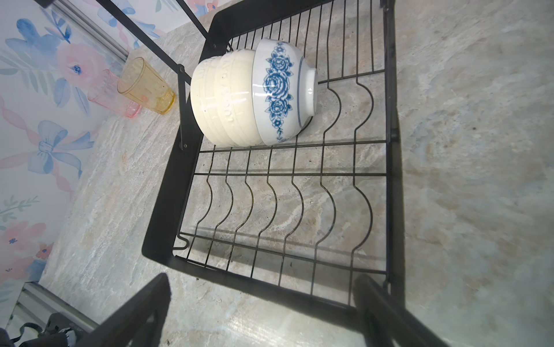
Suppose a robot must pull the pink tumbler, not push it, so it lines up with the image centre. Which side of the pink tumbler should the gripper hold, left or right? right
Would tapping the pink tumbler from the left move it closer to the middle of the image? yes
